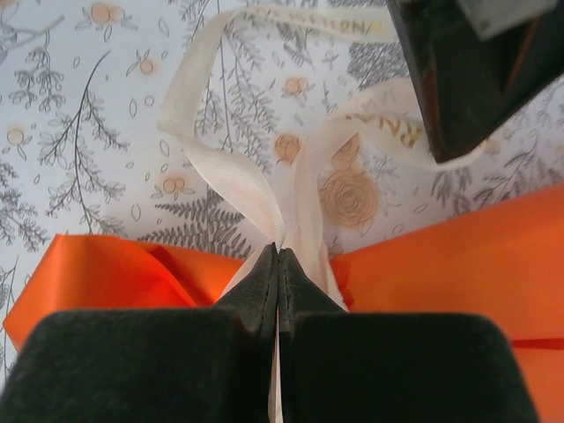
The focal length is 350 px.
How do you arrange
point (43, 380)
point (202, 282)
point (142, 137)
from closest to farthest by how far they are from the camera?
point (43, 380), point (202, 282), point (142, 137)

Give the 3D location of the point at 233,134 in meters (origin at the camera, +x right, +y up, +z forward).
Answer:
(-0.034, 0.051, 0.235)

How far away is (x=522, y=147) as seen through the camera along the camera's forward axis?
0.283 metres

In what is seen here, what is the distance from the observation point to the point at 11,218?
8.13 inches

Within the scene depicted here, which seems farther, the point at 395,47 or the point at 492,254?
the point at 395,47

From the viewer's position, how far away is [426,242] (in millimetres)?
201

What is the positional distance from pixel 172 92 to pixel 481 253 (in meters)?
0.211

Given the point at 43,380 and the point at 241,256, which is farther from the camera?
the point at 241,256

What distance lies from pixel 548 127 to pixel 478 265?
185mm

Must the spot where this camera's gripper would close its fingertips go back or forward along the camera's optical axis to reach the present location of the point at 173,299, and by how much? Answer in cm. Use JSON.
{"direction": "forward", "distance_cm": 3.0}

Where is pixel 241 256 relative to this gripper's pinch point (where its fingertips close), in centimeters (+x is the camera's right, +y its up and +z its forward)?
(-2.7, -1.2, 8.5)

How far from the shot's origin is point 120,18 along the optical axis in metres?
0.222

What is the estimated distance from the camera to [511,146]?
28.1 centimetres

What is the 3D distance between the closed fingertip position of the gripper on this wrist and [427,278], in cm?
9.1

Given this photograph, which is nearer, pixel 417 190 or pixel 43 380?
pixel 43 380

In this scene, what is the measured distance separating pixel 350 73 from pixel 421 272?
152 millimetres

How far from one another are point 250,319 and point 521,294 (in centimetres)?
17.5

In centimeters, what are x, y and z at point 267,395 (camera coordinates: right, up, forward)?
(-0.3, -3.6, 6.7)

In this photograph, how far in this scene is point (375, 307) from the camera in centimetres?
18.7

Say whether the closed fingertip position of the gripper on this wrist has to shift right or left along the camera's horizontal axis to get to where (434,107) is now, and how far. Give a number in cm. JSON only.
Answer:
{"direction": "right", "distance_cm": 4.7}

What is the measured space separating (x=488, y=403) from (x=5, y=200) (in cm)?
25.6

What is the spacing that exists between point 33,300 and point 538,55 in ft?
0.603

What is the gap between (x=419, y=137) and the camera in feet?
0.527

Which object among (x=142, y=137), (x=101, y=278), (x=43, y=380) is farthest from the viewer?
(x=142, y=137)

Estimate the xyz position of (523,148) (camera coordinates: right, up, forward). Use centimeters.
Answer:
(19.8, 5.1, 28.4)

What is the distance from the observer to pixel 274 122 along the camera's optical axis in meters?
0.241

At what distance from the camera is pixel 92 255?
135 mm
